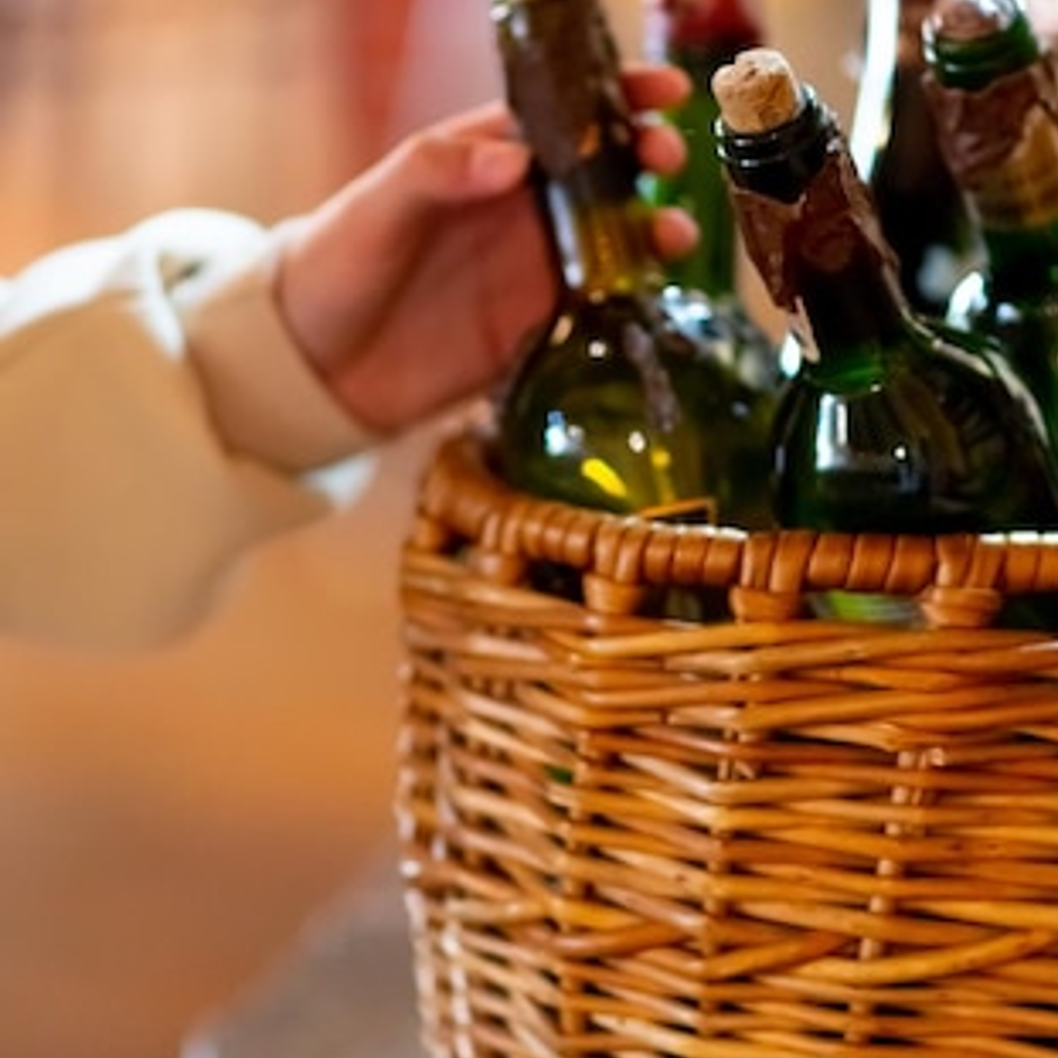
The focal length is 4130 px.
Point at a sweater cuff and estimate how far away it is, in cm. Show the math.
Pixel: (260, 372)
Opposite edges: (202, 270), (318, 467)
Span in pixels = √((318 − 202)² + (467 − 270)²) = 229 px
Physical span ≈ 6.5 cm
Distance = focal length × physical span / span in pixels = 4130 × 6.5 / 229 = 117.2 cm
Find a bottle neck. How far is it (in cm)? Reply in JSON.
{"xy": [576, 127], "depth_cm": 108.9}
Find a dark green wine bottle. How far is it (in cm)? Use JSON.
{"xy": [610, 307], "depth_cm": 108.4}
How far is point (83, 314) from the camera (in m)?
1.173
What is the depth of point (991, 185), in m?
1.044
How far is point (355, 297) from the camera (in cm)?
116.9
